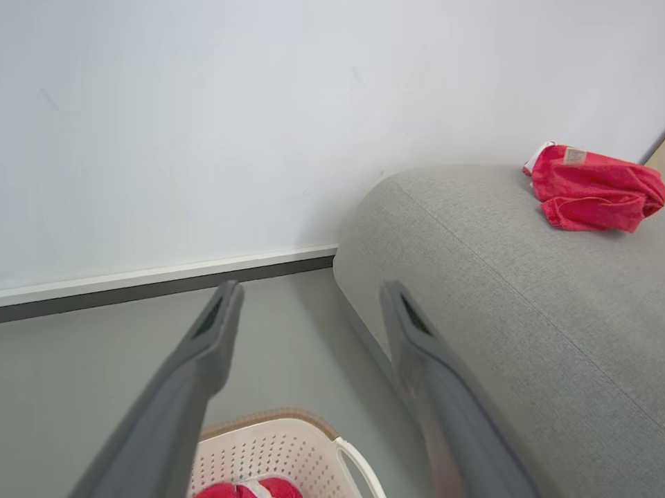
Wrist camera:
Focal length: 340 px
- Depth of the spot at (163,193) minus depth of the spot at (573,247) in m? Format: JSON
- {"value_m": 0.083}
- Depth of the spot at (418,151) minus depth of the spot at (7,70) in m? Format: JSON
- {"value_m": 0.404}
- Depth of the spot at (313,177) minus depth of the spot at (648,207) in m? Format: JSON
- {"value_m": 0.186}
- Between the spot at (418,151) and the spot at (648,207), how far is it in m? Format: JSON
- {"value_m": 0.397}
